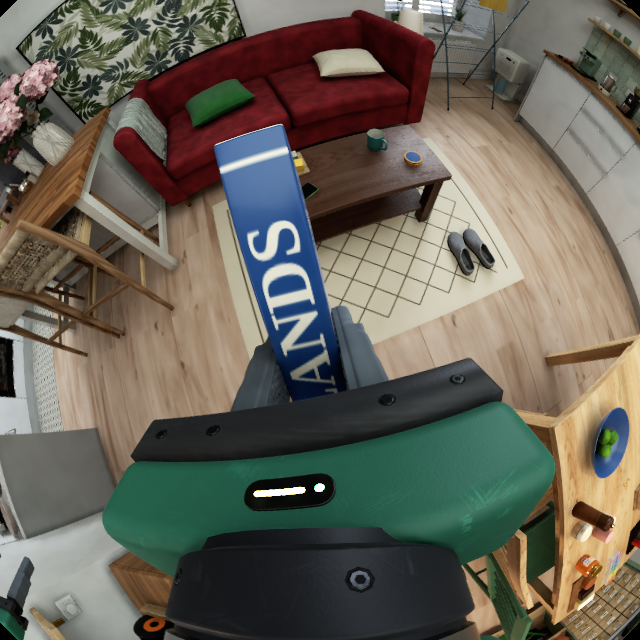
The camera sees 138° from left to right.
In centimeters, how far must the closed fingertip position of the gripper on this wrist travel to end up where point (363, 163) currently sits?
115.9

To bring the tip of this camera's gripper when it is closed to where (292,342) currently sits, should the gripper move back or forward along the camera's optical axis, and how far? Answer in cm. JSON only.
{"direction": "back", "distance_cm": 6.4}

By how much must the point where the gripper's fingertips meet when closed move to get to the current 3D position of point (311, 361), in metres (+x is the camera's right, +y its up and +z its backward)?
(0.001, -0.014, 0.060)

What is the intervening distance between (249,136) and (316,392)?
0.403 feet

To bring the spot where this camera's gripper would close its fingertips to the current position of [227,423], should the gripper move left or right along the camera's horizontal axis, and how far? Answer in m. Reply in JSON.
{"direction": "left", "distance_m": 0.022}

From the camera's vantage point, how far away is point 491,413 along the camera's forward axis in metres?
0.049

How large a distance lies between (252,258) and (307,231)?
0.99 inches

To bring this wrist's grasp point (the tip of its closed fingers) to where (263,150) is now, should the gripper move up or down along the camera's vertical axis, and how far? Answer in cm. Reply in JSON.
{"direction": "up", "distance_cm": 7.3}

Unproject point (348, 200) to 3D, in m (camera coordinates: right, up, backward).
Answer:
(0.119, 0.498, -1.026)

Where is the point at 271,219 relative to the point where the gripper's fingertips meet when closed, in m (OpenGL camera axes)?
(-0.014, 0.046, 0.086)

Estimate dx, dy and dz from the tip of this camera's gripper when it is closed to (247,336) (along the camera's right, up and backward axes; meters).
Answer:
(-0.386, -0.083, -1.208)

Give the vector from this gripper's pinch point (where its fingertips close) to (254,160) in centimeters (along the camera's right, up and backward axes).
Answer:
(-2.1, 6.9, 9.6)

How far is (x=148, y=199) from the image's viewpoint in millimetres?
1386

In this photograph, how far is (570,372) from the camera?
44.45 inches

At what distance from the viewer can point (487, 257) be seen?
1.325 metres

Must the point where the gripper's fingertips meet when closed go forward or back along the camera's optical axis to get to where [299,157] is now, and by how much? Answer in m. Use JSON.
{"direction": "forward", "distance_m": 0.911}

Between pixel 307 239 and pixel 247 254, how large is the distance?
0.084ft

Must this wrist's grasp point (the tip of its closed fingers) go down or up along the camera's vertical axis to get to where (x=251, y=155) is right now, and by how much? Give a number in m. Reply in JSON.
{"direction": "up", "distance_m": 0.071}

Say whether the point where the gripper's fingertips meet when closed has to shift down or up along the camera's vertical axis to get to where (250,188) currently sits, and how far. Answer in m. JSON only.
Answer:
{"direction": "up", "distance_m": 0.058}

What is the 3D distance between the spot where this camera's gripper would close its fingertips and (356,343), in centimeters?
6.7
